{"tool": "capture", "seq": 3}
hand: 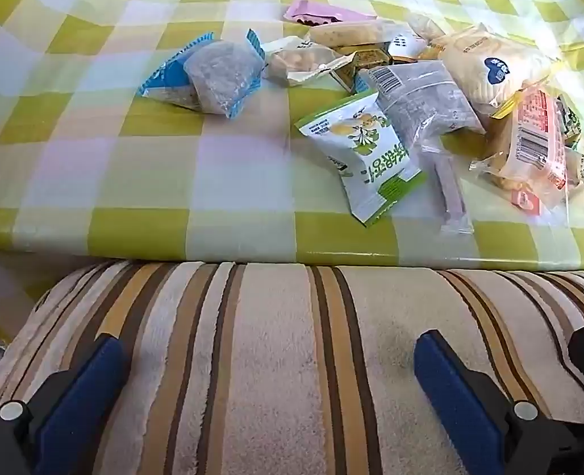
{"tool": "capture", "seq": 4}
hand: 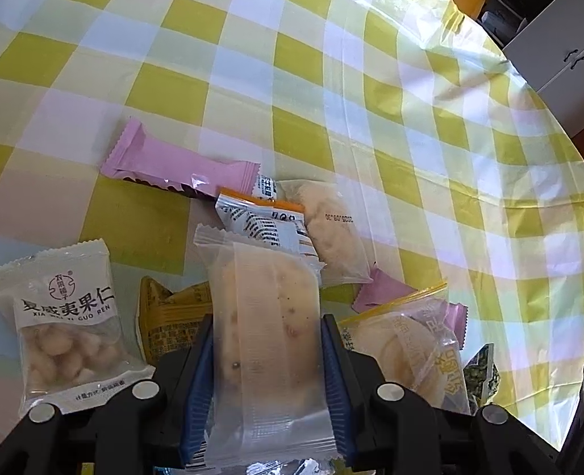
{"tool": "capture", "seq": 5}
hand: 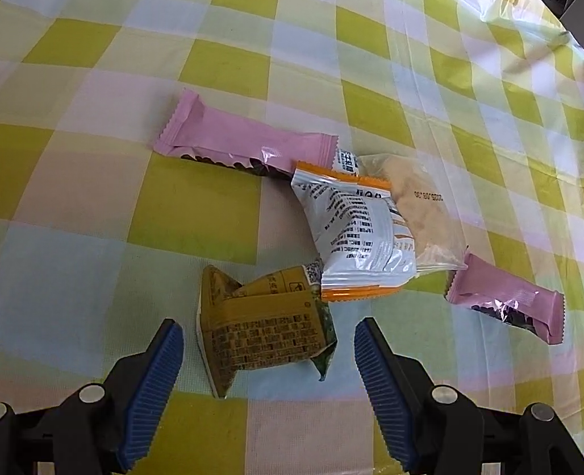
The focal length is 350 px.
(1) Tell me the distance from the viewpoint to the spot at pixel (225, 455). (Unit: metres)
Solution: The distance between the lens and the spot at pixel (225, 455) is 0.111 m.
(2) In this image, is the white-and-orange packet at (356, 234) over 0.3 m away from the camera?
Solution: No.
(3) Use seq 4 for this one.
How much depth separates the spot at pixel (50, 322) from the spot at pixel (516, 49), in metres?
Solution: The depth offset of the spot at pixel (516, 49) relative to the spot at pixel (50, 322) is 1.600 m.
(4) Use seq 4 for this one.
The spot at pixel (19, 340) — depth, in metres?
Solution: From the lens, the spot at pixel (19, 340) is about 0.100 m away.
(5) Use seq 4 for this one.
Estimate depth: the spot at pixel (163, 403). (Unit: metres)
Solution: In camera coordinates, the spot at pixel (163, 403) has a depth of 0.072 m.
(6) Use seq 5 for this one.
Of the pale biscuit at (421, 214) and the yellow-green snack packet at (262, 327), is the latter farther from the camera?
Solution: No.
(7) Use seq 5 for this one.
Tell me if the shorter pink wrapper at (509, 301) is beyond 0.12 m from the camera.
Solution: Yes.
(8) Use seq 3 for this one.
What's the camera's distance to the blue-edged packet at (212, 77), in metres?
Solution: The photo places the blue-edged packet at (212, 77) at a depth of 0.191 m.
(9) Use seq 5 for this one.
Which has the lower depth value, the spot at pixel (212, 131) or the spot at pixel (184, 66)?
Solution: Of the spot at pixel (212, 131) and the spot at pixel (184, 66), nearest the camera position is the spot at pixel (212, 131).
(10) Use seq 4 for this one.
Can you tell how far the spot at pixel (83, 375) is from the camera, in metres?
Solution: The photo places the spot at pixel (83, 375) at a depth of 0.112 m.
